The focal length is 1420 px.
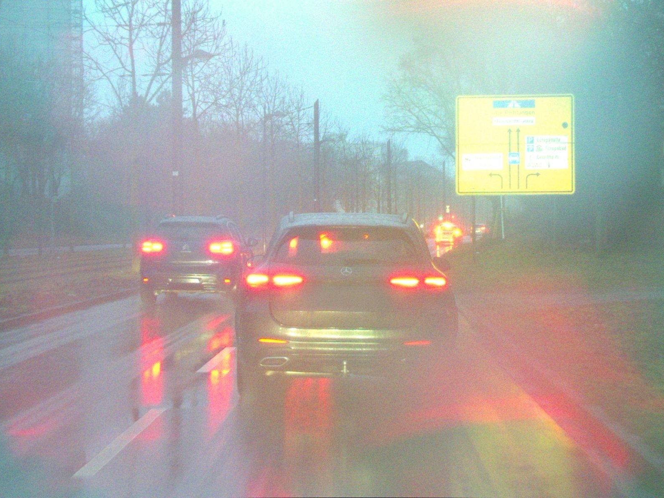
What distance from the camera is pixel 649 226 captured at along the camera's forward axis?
41.4 metres

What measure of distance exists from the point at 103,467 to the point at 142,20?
91.2ft

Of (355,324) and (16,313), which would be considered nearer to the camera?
(355,324)

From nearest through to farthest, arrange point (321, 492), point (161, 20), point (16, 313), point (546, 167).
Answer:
point (321, 492) → point (16, 313) → point (161, 20) → point (546, 167)

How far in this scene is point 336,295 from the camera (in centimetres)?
1105

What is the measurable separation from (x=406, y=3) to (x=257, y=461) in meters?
32.4

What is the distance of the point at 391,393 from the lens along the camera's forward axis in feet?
35.9

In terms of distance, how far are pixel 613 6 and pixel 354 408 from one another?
32248 mm

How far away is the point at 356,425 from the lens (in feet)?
36.0

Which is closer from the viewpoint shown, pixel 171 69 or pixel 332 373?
pixel 332 373

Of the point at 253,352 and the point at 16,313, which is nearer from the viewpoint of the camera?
the point at 253,352

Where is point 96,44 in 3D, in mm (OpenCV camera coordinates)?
(-5641, -4849, 34044)

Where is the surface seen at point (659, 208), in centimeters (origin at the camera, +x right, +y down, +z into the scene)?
(956, -118, 4136)

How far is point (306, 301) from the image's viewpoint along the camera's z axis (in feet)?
36.1

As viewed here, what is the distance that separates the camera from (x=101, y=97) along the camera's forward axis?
66.4 m

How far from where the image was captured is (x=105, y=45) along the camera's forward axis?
34.2 m

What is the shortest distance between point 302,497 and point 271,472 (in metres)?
0.31

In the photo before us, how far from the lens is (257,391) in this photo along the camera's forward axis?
11.0m

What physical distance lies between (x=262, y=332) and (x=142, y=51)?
84.1ft

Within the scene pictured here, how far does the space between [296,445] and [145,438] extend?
125 centimetres

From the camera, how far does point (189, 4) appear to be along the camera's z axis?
3501 centimetres

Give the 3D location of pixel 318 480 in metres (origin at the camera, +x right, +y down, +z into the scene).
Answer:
(-0.11, 1.76, 10.92)

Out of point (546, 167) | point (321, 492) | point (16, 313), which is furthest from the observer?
point (546, 167)
